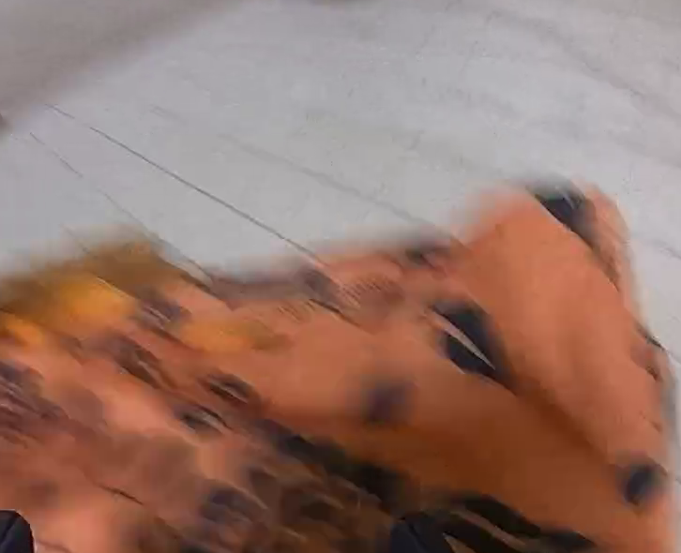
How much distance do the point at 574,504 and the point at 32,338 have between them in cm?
23.8

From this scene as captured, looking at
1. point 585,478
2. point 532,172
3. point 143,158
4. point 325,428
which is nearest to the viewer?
point 585,478

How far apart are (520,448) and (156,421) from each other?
11.8 cm

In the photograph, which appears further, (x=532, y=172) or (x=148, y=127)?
(x=148, y=127)

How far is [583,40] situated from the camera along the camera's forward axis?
250 mm

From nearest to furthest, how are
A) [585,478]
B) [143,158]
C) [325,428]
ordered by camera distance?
[585,478]
[325,428]
[143,158]

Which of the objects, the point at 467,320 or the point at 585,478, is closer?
the point at 585,478

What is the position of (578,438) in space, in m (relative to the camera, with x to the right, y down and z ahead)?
(0.061, 0.037, 0.132)

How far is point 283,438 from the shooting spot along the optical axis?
0.539 feet

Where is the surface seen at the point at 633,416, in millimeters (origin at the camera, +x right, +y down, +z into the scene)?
(74, 31, 126)

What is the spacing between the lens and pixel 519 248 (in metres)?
0.153

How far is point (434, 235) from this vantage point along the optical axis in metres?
0.211

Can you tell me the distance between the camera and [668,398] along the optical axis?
0.149m

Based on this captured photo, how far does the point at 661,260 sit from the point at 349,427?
12.0 cm

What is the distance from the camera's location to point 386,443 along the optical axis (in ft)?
0.499

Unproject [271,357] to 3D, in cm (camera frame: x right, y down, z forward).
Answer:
(-2.2, 2.7, 18.6)

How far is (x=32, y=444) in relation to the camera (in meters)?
0.192

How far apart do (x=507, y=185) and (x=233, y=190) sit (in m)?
0.132

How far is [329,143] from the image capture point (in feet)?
0.888

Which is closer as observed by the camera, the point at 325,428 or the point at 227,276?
the point at 325,428

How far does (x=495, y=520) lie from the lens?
5.04 inches

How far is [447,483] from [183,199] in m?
0.208
